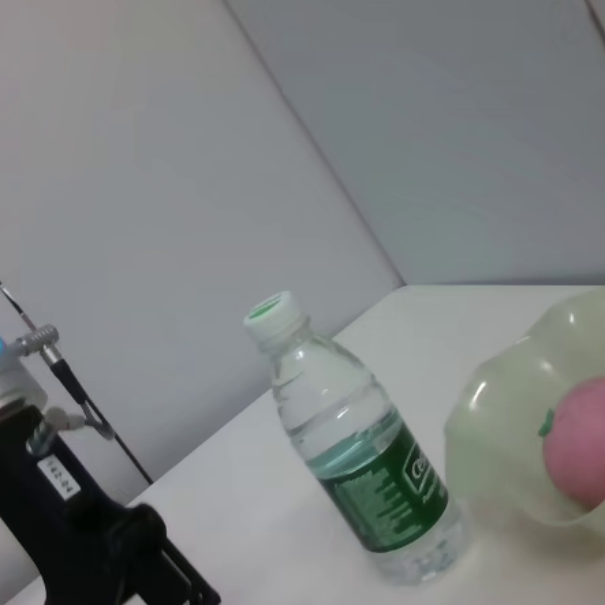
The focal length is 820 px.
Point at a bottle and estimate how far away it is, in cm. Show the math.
Pixel: (344, 426)
Opposite edges: (262, 303), (441, 571)
Span in the image = √((441 - 262)² + (571 - 303)²) = 322 px
True span ≈ 18.1 cm
Distance from the camera = focal length × true span / span in the image = 820 × 18.1 / 322 = 46.1 cm
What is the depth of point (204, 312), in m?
0.889
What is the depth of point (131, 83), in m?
0.844
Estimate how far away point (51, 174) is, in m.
0.825
